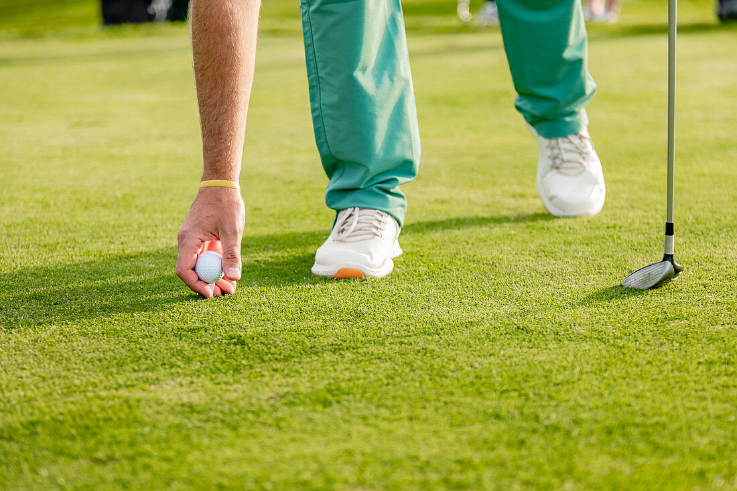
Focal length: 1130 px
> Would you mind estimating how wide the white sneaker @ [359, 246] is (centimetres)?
About 12.7 cm.
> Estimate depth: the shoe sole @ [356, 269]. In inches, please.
About 72.9 in.
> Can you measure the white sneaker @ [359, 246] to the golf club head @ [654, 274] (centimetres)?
About 47.4 cm.
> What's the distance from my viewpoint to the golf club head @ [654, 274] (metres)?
About 1.743 m.
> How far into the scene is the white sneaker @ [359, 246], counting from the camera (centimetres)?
About 186.0 cm.
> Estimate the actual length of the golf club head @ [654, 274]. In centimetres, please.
About 9.6 cm.
